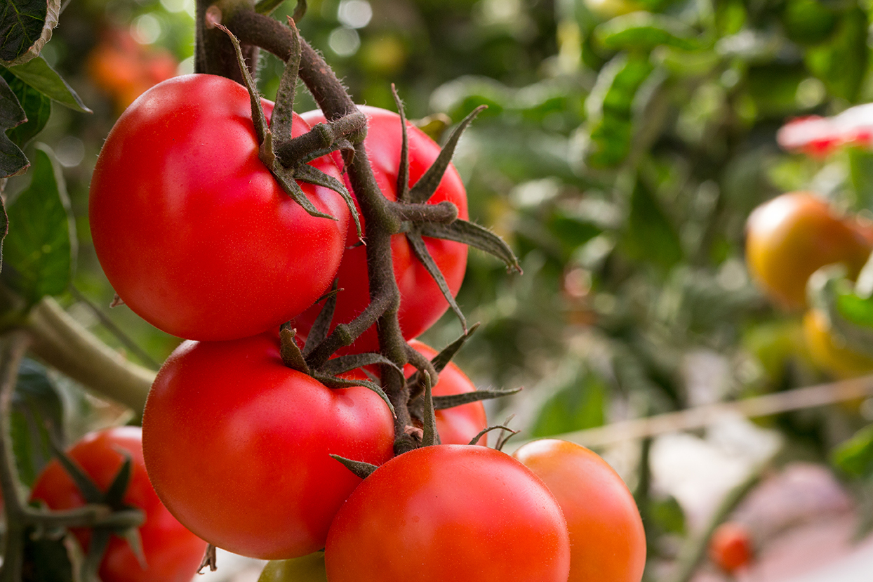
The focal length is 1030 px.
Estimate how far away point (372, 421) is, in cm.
30.2
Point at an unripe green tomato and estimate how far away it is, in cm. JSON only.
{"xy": [296, 570], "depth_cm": 31.7}
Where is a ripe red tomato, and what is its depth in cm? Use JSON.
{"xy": [207, 217], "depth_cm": 27.6}
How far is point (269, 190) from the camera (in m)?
0.281
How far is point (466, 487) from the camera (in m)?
0.277
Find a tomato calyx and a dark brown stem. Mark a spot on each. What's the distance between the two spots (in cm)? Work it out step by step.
Tomato calyx: pixel (283, 132), depth ≈ 28.6 cm
Dark brown stem: pixel (368, 206), depth ≈ 30.2 cm
Difference across the image ≈ 3.0 cm
Depth difference = 30.2 - 28.6 = 1.6 cm
Straight-line distance = sqrt(difference across the image^2 + depth difference^2) = sqrt(3.0^2 + 1.6^2) = 3.4 cm
